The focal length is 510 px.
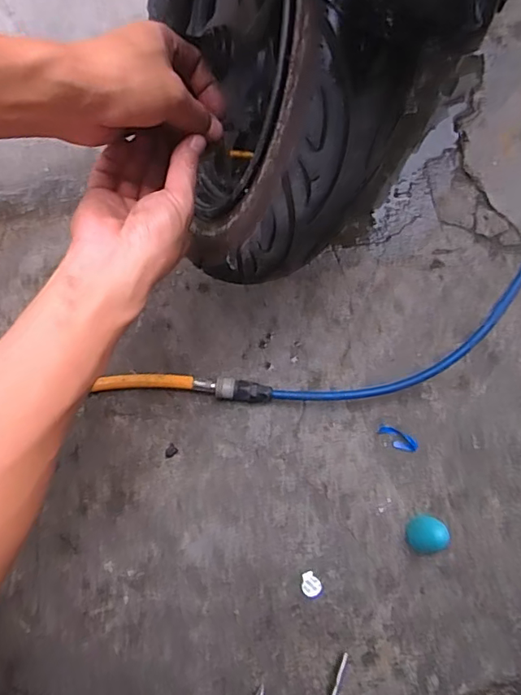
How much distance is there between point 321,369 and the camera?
2.106 feet

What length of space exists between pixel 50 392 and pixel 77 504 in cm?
29.0

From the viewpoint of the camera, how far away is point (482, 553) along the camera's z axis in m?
0.59

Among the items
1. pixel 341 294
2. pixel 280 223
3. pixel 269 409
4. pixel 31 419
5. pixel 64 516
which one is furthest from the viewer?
pixel 341 294

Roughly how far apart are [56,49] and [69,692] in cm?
55.2

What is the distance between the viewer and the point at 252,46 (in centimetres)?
41.5

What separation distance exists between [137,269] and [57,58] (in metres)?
0.13

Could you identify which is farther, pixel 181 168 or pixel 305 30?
pixel 181 168

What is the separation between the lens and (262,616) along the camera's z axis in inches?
20.95

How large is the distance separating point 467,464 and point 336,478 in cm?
16.0

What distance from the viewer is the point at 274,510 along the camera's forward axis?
0.57m

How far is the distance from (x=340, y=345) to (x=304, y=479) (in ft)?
0.57

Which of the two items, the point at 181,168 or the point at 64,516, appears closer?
the point at 181,168

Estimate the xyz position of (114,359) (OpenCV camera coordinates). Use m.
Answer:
(-0.179, 0.015, 0.611)

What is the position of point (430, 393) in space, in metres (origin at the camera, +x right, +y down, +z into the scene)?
(0.208, 0.057, 0.643)

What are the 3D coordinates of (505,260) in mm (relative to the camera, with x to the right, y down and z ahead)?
(332, -119, 719)

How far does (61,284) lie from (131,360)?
291 millimetres

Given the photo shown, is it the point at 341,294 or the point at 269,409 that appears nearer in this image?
the point at 269,409

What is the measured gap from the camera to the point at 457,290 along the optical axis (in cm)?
69.7

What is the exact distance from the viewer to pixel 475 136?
2.559ft

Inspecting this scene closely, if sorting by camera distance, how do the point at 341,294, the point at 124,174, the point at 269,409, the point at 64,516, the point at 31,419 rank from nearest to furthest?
the point at 31,419 → the point at 124,174 → the point at 64,516 → the point at 269,409 → the point at 341,294

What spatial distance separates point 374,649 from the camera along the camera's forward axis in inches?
21.50

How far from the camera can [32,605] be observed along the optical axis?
505 millimetres
